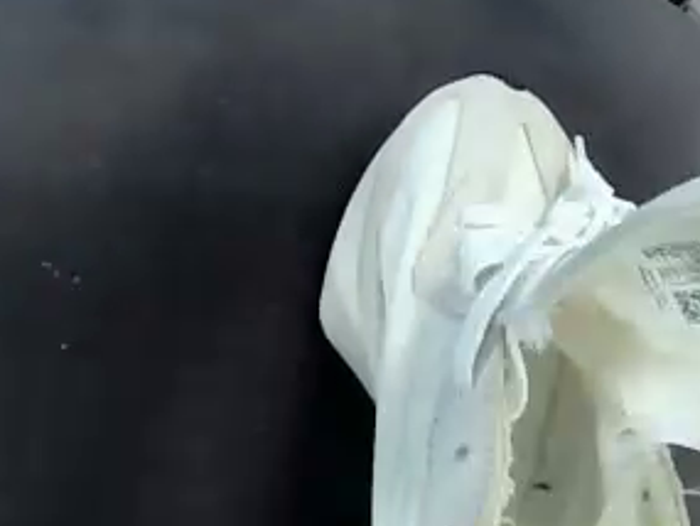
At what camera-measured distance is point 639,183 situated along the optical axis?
0.887 feet

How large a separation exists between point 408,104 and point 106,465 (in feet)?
0.67

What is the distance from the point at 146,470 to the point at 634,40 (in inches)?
15.99

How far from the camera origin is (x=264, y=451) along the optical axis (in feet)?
0.59

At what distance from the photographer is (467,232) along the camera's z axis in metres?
0.14

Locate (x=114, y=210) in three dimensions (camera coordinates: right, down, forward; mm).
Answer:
(-96, -25, 197)

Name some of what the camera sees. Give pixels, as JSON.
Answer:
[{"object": "shoe", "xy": [465, 507]}]

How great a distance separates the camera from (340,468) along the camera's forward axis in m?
0.18

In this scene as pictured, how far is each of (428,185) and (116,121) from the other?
0.471 ft

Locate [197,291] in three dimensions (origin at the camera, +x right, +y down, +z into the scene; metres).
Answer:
(-0.058, 0.009, 0.194)

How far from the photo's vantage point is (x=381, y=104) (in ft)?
0.79

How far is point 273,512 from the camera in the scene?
17.3 centimetres

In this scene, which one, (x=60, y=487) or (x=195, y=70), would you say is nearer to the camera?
(x=60, y=487)

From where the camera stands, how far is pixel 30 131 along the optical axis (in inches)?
7.89

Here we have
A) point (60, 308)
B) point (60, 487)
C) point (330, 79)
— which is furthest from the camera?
point (330, 79)

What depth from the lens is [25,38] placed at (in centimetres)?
21.5

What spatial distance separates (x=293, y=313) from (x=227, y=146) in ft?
0.26
